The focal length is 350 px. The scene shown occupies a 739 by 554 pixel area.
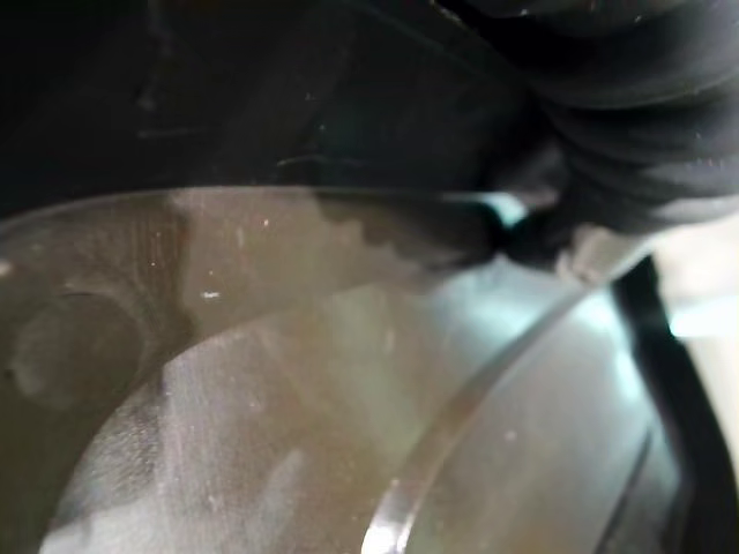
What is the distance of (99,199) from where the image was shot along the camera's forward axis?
0.060 m

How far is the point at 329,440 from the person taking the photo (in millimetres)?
85

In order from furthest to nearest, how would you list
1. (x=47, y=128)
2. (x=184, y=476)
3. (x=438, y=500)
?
1. (x=438, y=500)
2. (x=184, y=476)
3. (x=47, y=128)

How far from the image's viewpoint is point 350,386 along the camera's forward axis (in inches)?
3.49

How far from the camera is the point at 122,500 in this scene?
70 millimetres

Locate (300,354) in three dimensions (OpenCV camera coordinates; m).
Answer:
(-0.019, 0.016, 0.082)

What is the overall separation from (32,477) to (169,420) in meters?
0.021

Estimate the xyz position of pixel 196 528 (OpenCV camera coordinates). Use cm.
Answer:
(-4.6, 6.0, 8.8)

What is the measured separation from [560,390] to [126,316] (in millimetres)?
149

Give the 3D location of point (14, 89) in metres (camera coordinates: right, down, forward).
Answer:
(-0.047, -0.025, 0.044)

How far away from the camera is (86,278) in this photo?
60 mm

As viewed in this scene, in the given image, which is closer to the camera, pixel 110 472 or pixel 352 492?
pixel 110 472

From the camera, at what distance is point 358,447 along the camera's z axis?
8.8cm

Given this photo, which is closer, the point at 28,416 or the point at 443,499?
the point at 28,416

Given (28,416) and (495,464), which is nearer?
(28,416)

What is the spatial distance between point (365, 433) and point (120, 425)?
0.170 ft

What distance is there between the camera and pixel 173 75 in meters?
0.052

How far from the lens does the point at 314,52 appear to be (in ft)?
0.190

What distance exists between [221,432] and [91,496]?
0.075ft

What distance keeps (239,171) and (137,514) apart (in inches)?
3.12

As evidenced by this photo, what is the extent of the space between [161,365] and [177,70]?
0.050 metres

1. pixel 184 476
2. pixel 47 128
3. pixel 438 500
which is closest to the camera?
pixel 47 128

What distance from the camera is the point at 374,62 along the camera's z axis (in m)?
0.063
